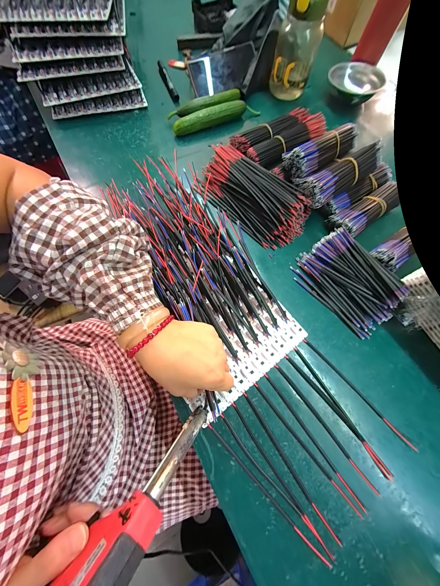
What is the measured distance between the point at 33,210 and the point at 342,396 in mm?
429

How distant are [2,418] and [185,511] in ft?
1.12

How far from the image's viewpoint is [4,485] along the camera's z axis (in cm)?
14.4

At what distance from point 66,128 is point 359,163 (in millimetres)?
568

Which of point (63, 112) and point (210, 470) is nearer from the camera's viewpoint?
point (210, 470)

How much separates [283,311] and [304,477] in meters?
0.21

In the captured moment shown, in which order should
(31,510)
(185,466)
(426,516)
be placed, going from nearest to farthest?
(31,510), (426,516), (185,466)

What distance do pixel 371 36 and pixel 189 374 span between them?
810 millimetres

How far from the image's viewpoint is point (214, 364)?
0.22 m

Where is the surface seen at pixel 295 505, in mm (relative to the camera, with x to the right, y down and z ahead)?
(89, 252, 241)

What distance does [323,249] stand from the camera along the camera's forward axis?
0.34 metres

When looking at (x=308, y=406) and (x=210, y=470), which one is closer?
(x=210, y=470)

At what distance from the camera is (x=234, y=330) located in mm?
306

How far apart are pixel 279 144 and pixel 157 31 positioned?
831 millimetres

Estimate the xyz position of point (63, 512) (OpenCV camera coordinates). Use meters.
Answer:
(-0.157, 0.220, 0.204)

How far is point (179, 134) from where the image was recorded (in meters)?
0.43

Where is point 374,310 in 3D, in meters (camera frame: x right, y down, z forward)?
(0.238, 0.027, 0.316)

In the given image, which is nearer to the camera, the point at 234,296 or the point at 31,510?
the point at 31,510

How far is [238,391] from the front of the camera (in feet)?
0.92

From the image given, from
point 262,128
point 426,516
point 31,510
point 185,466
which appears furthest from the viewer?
point 262,128

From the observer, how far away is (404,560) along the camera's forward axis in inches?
9.20

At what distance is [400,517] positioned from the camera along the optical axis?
24.5 centimetres

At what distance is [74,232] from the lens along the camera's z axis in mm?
186
